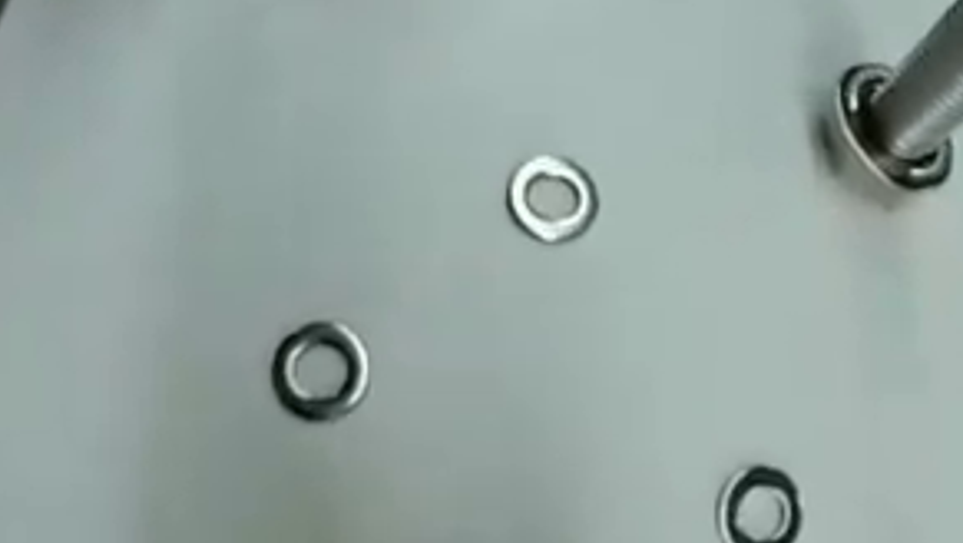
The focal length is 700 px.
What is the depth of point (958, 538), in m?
0.125
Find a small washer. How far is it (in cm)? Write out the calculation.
Pixel: (544, 170)
Opposite edges: (520, 168), (583, 231)
Size in pixels = sqrt((583 - 520)**2 + (231 - 168)**2) = 89 px
True size ~ 1.9 cm
Distance = focal length * true size / size in pixels = 700 * 1.9 / 89 = 14.9 cm
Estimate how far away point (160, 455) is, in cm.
13.3
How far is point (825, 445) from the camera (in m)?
0.130
